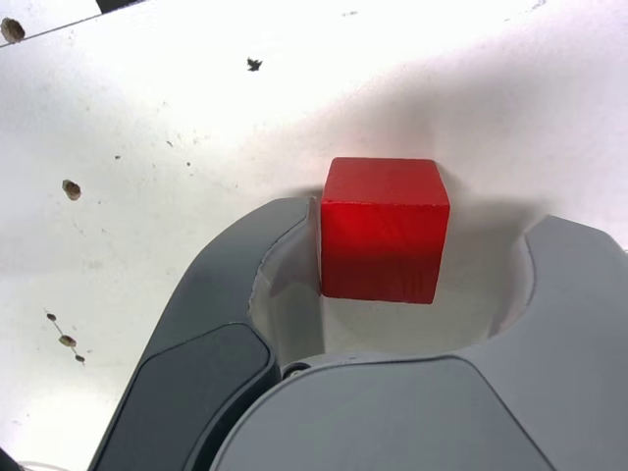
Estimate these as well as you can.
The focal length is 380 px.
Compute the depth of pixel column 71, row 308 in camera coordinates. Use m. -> ~0.228 meters
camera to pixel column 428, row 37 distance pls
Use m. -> ~0.127 meters
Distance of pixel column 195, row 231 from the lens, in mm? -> ~184 millimeters
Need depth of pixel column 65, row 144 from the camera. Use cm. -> ~17.0 centimeters
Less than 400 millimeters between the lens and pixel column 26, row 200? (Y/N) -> Y
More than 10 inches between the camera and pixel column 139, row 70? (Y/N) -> N
